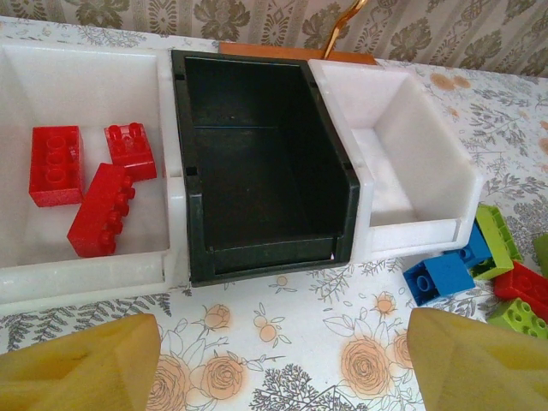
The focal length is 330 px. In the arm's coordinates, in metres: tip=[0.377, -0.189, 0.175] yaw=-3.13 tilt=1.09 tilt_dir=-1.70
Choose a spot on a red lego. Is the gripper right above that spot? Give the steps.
Red lego: pixel (96, 226)
Spot straight below the gripper: (221, 394)
Offset right in the image ~ -0.096 m
Offset up in the image ~ 0.092 m
Image right, in the arm's axes = (cos(yaw), sin(yaw)) = (cos(-3.13), sin(-3.13)) = (-1.000, -0.012)
Image up, in the arm's axes = (-sin(yaw), cos(yaw)) = (0.012, -1.000)
Move = offset right * image right + offset up * image up = -0.096 * (-1.000, -0.012) + 0.092 * (0.012, -1.000) = (0.097, -0.091) m
New position = tip + move = (0.377, -0.189) + (0.097, -0.091) = (0.474, -0.280) m
Distance to move = sqrt(0.097**2 + (-0.091)**2) = 0.133 m
Lined up (within 0.02 m)? 0.133 >= 0.02, so no
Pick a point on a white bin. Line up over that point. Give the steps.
White bin: pixel (419, 177)
Spot straight below the gripper: (221, 394)
Offset right in the image ~ 0.177 m
Offset up in the image ~ 0.189 m
Image right, in the arm's axes = (cos(yaw), sin(yaw)) = (cos(-3.13), sin(-3.13)) = (-1.000, -0.012)
Image up, in the arm's axes = (-sin(yaw), cos(yaw)) = (0.012, -1.000)
Move = offset right * image right + offset up * image up = 0.177 * (-1.000, -0.012) + 0.189 * (0.012, -1.000) = (-0.175, -0.191) m
New position = tip + move = (0.377, -0.189) + (-0.175, -0.191) = (0.202, -0.380) m
Distance to move = sqrt((-0.175)**2 + (-0.191)**2) = 0.259 m
Lined up before moving (within 0.02 m)? 0.259 >= 0.02, so no
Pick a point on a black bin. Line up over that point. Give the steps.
Black bin: pixel (271, 180)
Spot straight below the gripper: (221, 394)
Offset right in the image ~ 0.030 m
Offset up in the image ~ 0.177 m
Image right, in the arm's axes = (cos(yaw), sin(yaw)) = (cos(-3.13), sin(-3.13)) = (-1.000, -0.012)
Image up, in the arm's axes = (-sin(yaw), cos(yaw)) = (0.012, -1.000)
Move = offset right * image right + offset up * image up = 0.030 * (-1.000, -0.012) + 0.177 * (0.012, -1.000) = (-0.028, -0.177) m
New position = tip + move = (0.377, -0.189) + (-0.028, -0.177) = (0.349, -0.366) m
Distance to move = sqrt((-0.028)**2 + (-0.177)**2) = 0.179 m
Lined up before moving (within 0.02 m)? 0.179 >= 0.02, so no
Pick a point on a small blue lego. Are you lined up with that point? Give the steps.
Small blue lego: pixel (442, 276)
Spot straight below the gripper: (221, 394)
Offset right in the image ~ 0.168 m
Offset up in the image ~ 0.084 m
Image right, in the arm's axes = (cos(yaw), sin(yaw)) = (cos(-3.13), sin(-3.13)) = (-1.000, -0.012)
Image up, in the arm's axes = (-sin(yaw), cos(yaw)) = (0.012, -1.000)
Move = offset right * image right + offset up * image up = 0.168 * (-1.000, -0.012) + 0.084 * (0.012, -1.000) = (-0.167, -0.086) m
New position = tip + move = (0.377, -0.189) + (-0.167, -0.086) = (0.210, -0.275) m
Distance to move = sqrt((-0.167)**2 + (-0.086)**2) = 0.188 m
Lined up (within 0.02 m)? 0.188 >= 0.02, so no
